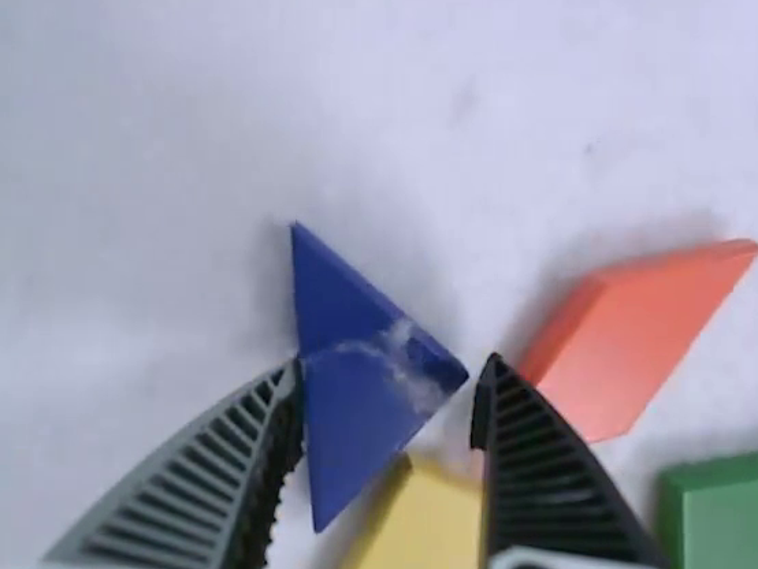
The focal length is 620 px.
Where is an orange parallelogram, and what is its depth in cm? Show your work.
Location: (627, 331)
Edges: (585, 276), (686, 352)
Span in the image = √((686 - 585)² + (352 - 276)²) = 126 px
Actual span ≈ 2.5 cm
Distance from the camera = focal length · actual span / span in the image = 620 · 2.5 / 126 = 12.3 cm
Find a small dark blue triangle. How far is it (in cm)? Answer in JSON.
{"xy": [359, 380], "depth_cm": 11.9}
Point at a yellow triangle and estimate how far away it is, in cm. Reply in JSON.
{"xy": [416, 538], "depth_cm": 13.1}
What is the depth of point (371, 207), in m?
0.125
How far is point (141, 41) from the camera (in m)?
0.116
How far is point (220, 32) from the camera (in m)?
0.116
